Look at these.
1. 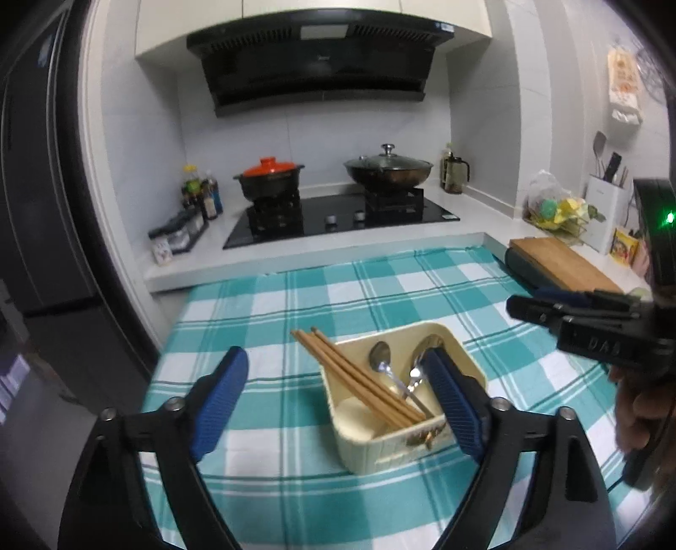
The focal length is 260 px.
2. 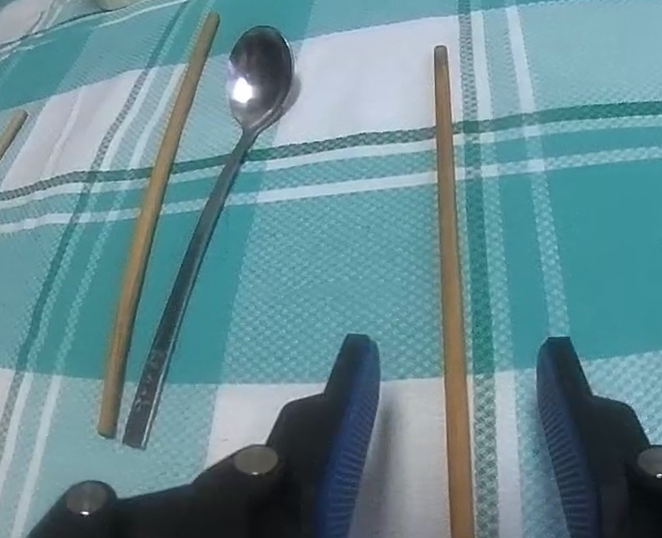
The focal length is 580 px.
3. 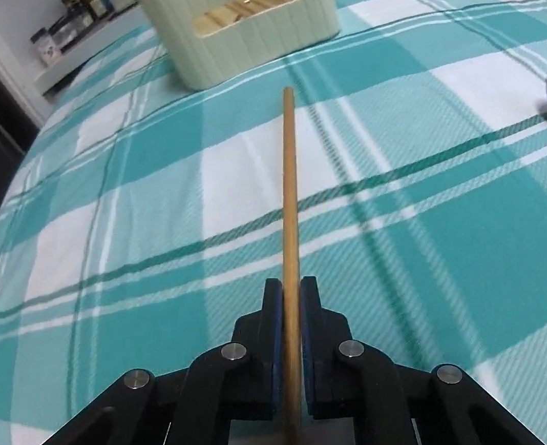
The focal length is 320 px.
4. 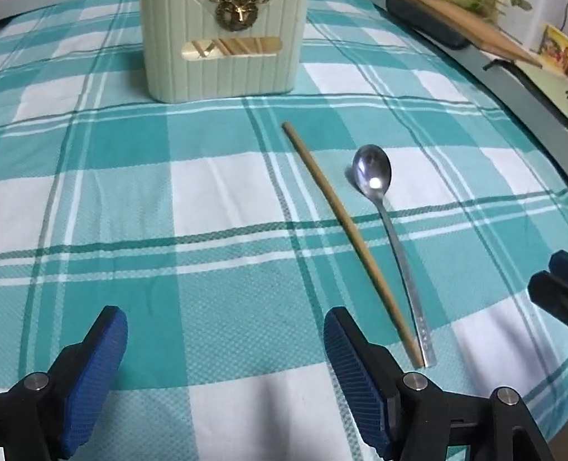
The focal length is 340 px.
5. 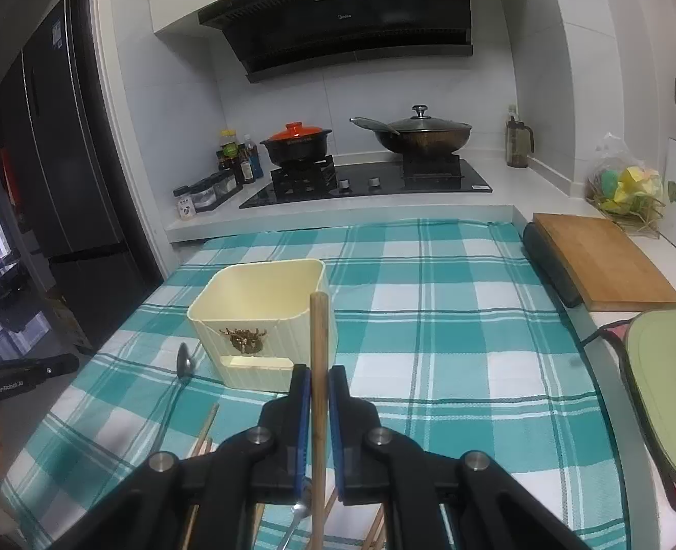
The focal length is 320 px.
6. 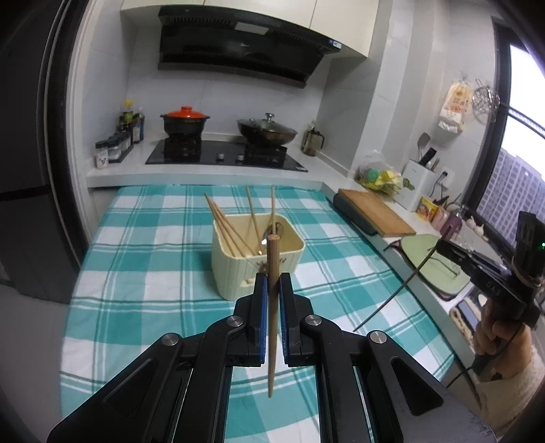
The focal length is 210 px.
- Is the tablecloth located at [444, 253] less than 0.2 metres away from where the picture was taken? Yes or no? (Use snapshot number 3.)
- Yes
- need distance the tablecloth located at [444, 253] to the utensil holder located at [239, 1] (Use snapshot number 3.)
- 0.231 metres
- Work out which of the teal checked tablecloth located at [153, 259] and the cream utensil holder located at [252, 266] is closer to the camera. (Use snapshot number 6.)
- The cream utensil holder sits closer.
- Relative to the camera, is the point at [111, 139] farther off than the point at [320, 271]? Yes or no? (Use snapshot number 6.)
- Yes
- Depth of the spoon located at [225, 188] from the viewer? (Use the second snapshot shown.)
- The spoon located at [225, 188] sits about 0.219 metres away.
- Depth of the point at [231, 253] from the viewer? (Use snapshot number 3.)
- Estimated at 0.150 metres.
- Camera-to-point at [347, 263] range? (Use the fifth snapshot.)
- Its depth is about 0.642 metres.
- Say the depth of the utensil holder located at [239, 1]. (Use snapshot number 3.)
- Roughly 0.207 metres.
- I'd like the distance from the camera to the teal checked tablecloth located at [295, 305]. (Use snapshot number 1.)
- It's 0.557 metres away.
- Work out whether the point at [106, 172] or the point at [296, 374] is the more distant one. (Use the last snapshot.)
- Farther: the point at [106, 172]
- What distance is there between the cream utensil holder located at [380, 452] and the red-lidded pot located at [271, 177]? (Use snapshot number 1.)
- 0.774 metres or so.
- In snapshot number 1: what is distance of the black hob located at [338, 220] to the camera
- 0.806 metres from the camera.
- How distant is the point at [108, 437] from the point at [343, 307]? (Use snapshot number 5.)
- Straight line: 0.433 metres.
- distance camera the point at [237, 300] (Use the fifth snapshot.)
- Estimated at 0.447 metres.
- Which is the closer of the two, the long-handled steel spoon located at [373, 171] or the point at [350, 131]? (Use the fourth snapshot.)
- The long-handled steel spoon located at [373, 171] is the nearer one.
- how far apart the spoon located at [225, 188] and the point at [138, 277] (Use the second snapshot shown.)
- About 0.048 metres apart.
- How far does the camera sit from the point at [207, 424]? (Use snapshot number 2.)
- Its depth is about 0.167 metres.
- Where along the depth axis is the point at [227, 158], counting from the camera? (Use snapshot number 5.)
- Roughly 1.180 metres from the viewpoint.
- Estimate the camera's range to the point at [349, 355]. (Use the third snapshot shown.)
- Its depth is about 0.074 metres.
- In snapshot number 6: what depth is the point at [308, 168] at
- Looks like 1.050 metres.
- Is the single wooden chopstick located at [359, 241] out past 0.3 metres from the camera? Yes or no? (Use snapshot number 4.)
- No
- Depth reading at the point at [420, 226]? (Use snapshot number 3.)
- It's 0.124 metres away.
